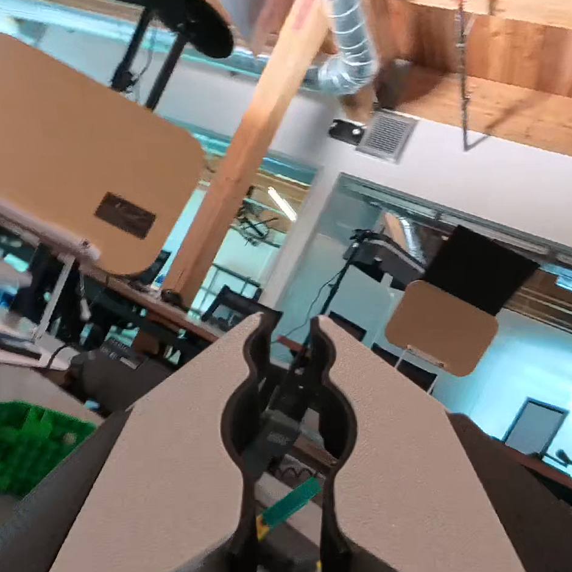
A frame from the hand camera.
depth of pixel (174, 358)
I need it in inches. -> 110.6 in
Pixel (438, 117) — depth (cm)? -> 428.7 cm
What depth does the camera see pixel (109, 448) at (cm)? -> 8.5 cm
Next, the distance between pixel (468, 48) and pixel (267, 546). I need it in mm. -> 4336 mm
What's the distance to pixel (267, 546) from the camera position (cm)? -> 36.2 cm
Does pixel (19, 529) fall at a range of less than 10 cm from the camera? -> yes
